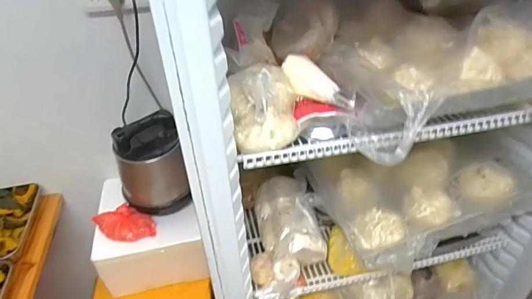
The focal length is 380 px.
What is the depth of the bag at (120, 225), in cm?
92.1
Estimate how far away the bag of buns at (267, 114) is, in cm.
51.4
